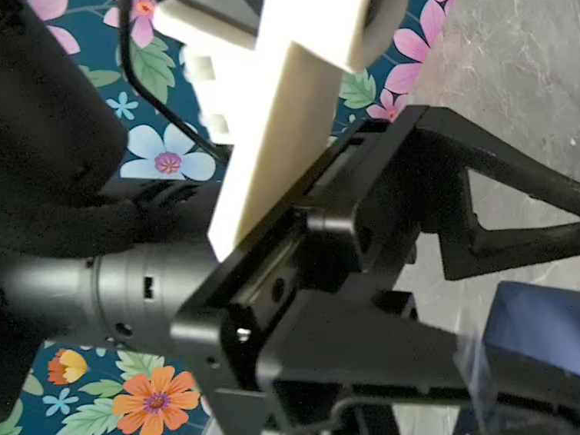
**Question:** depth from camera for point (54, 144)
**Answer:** Depth: 182mm.

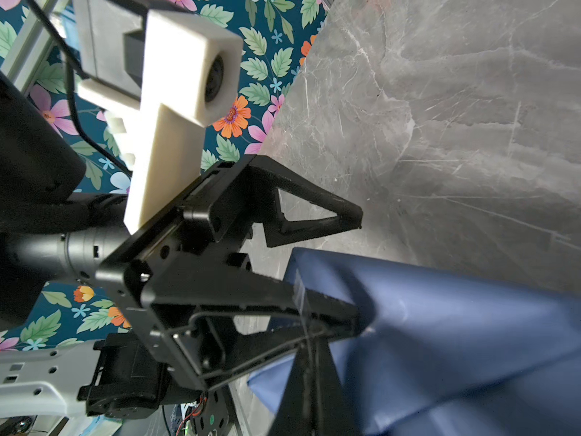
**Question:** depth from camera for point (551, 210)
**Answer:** Depth: 157mm.

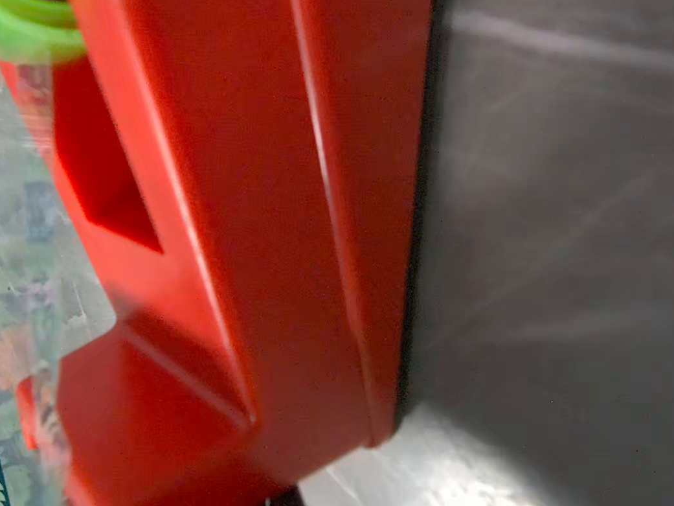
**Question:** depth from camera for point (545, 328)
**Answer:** Depth: 84mm.

